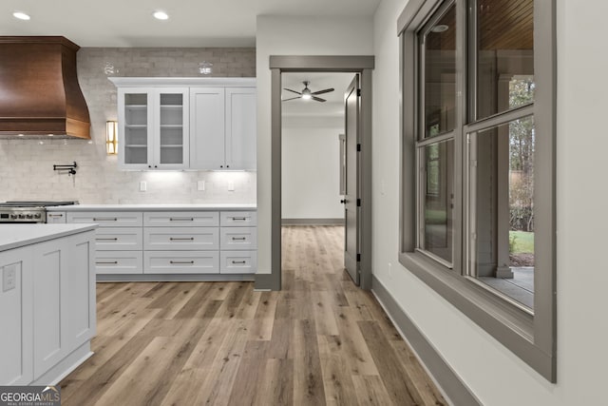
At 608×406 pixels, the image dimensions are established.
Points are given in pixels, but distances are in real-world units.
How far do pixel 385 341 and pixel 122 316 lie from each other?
7.10 ft

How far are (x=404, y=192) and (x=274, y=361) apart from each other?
1440 millimetres

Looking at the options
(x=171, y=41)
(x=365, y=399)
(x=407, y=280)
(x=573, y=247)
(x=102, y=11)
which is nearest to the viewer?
(x=573, y=247)

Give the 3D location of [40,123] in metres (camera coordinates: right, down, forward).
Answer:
(-2.98, -0.90, 4.53)

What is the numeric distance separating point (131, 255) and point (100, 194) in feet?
3.65

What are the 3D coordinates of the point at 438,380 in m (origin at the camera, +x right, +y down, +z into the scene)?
(0.72, 0.96, 2.16)

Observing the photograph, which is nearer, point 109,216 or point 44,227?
point 44,227

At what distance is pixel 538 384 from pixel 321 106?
896cm

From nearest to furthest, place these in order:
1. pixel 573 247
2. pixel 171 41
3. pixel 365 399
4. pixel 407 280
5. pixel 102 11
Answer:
pixel 573 247, pixel 365 399, pixel 407 280, pixel 102 11, pixel 171 41

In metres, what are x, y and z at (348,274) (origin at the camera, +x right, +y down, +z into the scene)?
(0.54, 0.87, 4.90)

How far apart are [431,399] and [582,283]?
121 centimetres

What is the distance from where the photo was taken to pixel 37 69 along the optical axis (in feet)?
15.0

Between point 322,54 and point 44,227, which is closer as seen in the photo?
point 44,227

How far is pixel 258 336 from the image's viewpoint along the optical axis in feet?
9.53

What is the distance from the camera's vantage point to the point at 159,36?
470 cm

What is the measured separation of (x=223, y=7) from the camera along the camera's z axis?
395 cm

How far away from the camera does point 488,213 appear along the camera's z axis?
2.05 metres

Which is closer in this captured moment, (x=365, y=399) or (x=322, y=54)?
(x=365, y=399)

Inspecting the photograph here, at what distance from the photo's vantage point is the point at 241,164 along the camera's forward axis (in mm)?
4715

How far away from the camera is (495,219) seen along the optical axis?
6.57 feet

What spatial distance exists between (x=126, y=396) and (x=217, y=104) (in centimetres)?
338

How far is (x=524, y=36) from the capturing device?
1702mm

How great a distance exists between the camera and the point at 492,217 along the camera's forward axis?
2025mm
